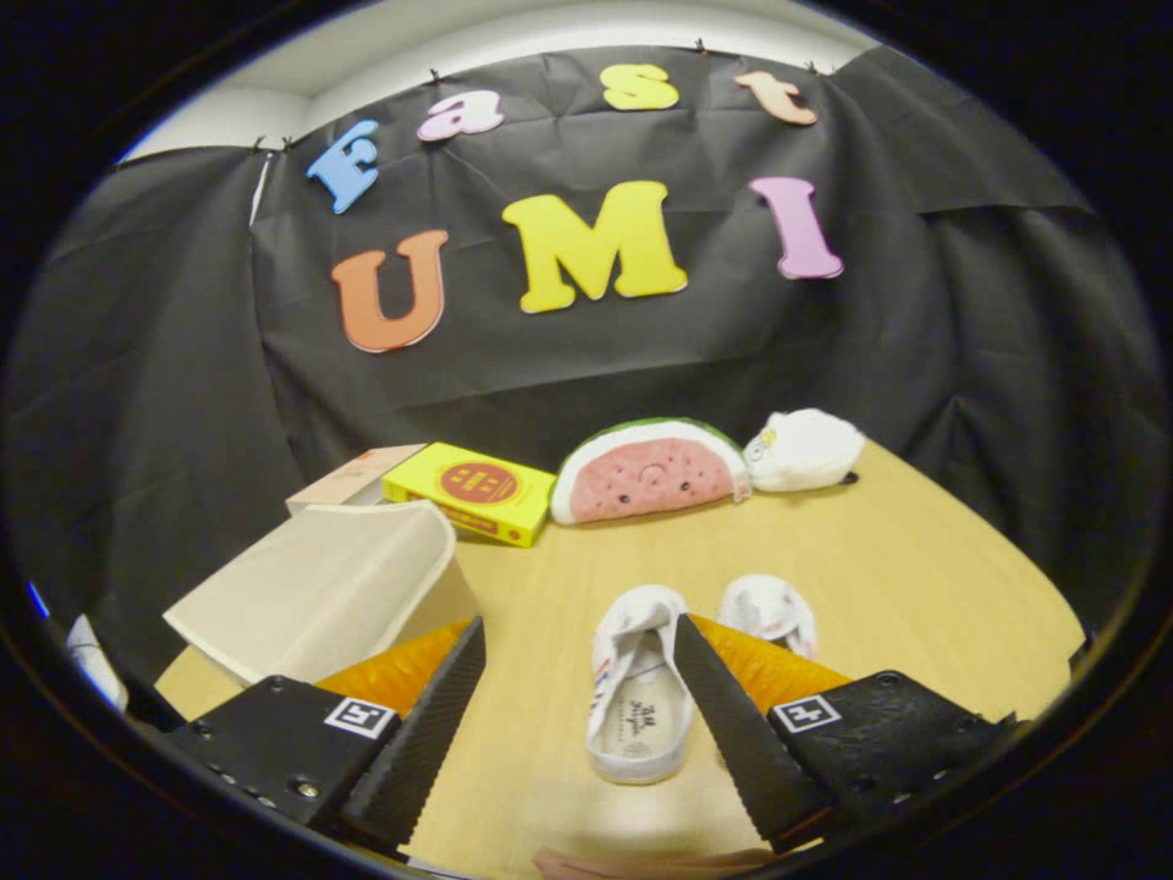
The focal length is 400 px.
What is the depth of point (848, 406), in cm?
79.6
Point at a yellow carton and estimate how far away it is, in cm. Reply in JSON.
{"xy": [488, 493], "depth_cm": 60.2}
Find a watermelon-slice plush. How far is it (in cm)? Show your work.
Pixel: (656, 466)
Endpoints: (558, 479), (741, 454)
Apparent span = √((741 − 558)² + (479 − 454)²) = 185 px
True span ≈ 27.6 cm
Distance = focal length × true span ÷ apparent span = 400 × 27.6 ÷ 185 = 59.7 cm
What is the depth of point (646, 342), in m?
0.810
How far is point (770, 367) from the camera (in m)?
0.798
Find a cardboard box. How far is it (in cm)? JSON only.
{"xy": [352, 484], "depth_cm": 57.3}
